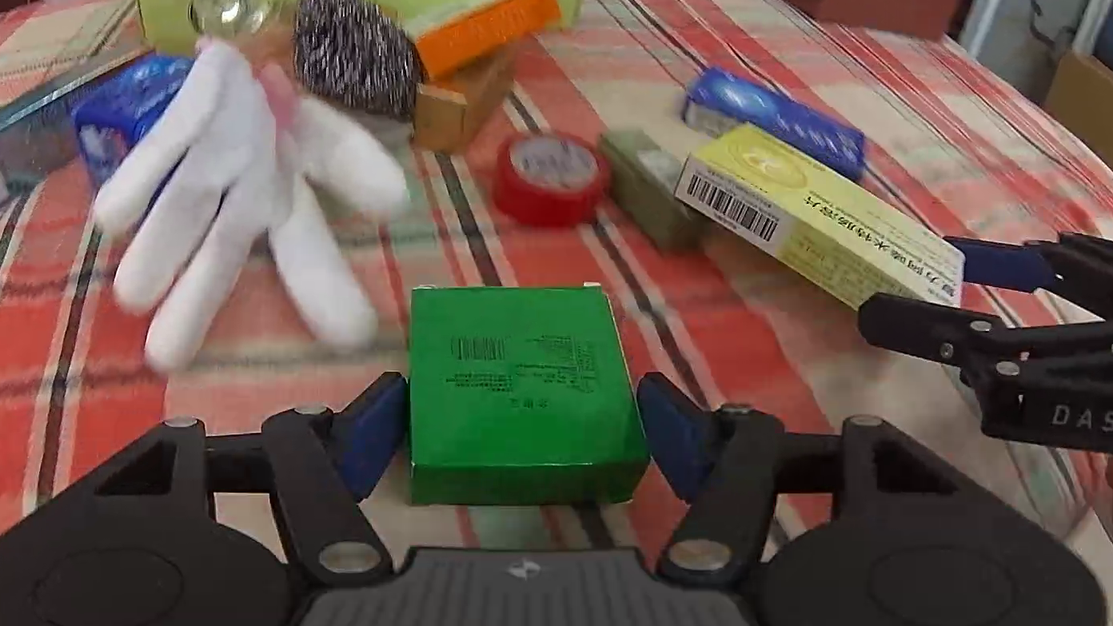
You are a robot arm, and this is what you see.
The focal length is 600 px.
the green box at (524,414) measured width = 5.1 centimetres
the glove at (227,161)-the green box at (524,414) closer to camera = the green box
